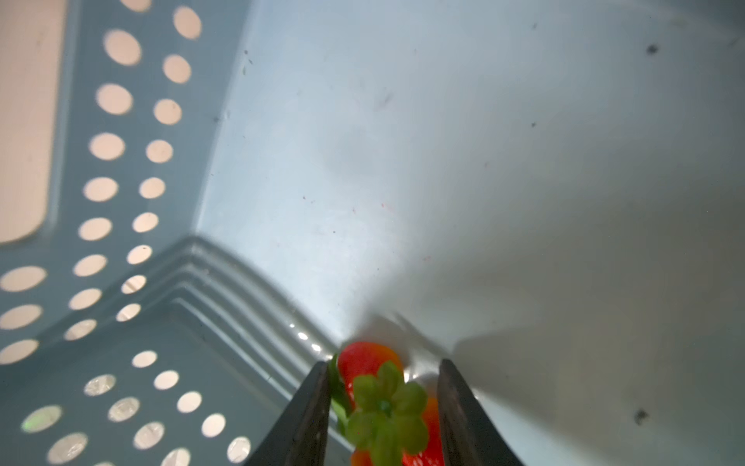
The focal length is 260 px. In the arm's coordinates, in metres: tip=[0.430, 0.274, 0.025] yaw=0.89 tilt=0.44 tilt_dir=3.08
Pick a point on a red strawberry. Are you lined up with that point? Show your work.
Red strawberry: at (363, 356)
Going straight down, the gripper lands at: (376, 379)
Gap right in the image ≈ -0.006 m
Gap up in the image ≈ 0.007 m
Image right, in the arm's axes = (cos(yaw), sin(yaw)) = (cos(0.89), sin(0.89)) = (0.629, 0.777)
Image up, in the arm's axes = (-sin(yaw), cos(yaw)) = (-0.777, 0.629)
Move = gap right × image right + gap up × image up = -0.006 × (0.629, 0.777) + 0.007 × (-0.777, 0.629) = (-0.009, 0.000) m
Goal = tip + move = (0.430, 0.274) + (-0.009, 0.000) = (0.421, 0.274) m
Length of the move = √((-0.009)² + 0.000²) = 0.009 m
Lined up (within 0.02 m)? 0.009 < 0.02, so yes
